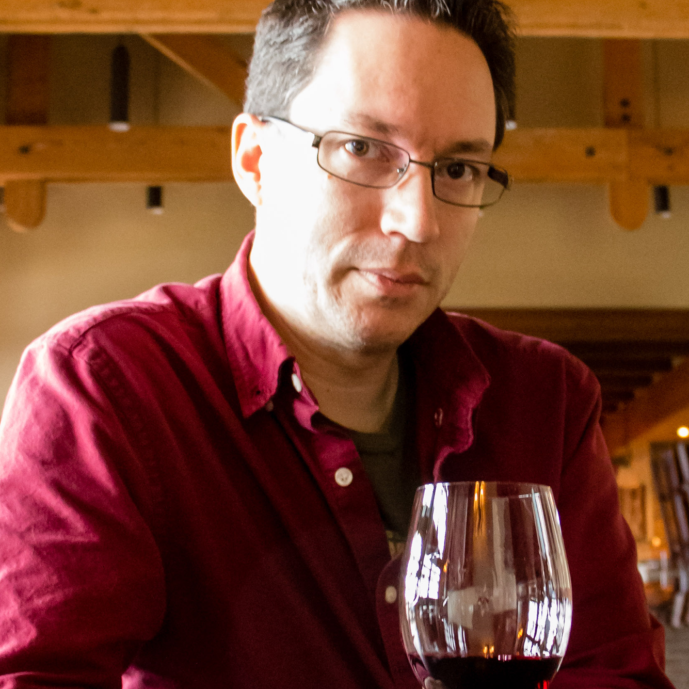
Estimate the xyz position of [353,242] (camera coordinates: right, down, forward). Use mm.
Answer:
(9, -93, 1123)

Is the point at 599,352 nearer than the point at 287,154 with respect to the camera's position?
No

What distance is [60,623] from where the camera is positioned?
0.87 meters

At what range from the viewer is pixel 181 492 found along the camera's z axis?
106 cm

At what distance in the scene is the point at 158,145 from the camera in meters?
6.98

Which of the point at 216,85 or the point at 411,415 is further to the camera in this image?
the point at 216,85

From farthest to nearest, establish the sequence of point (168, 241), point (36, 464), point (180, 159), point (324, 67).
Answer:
point (168, 241) → point (180, 159) → point (324, 67) → point (36, 464)

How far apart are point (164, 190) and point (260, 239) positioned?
7.98 meters

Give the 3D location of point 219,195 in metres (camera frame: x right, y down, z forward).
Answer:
(-0.91, -1.08, 9.00)

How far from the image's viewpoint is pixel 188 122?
9.14 metres

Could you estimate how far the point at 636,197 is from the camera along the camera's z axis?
698cm

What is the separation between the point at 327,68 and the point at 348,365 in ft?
0.96

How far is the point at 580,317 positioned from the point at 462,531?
8.27m

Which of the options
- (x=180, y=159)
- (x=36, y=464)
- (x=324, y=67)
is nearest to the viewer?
(x=36, y=464)

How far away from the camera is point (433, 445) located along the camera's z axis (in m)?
1.21

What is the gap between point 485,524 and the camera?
0.66 meters

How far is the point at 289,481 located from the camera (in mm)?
1115

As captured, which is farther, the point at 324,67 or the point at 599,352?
the point at 599,352

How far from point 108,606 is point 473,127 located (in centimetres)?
52

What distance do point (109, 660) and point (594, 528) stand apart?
0.51 metres

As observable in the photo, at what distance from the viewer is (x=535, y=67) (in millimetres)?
9389

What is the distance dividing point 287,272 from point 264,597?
0.33 meters

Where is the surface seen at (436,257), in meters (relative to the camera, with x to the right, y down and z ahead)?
(0.08, -0.08, 1.11)
